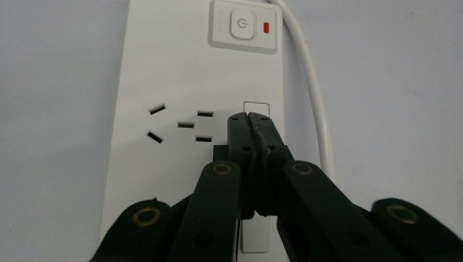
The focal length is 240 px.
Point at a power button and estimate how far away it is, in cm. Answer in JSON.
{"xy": [240, 26], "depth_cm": 13.0}
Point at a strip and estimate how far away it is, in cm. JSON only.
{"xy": [176, 66], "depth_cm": 12.1}
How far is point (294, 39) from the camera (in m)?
0.16
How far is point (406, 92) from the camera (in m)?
0.18
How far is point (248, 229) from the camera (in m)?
0.11
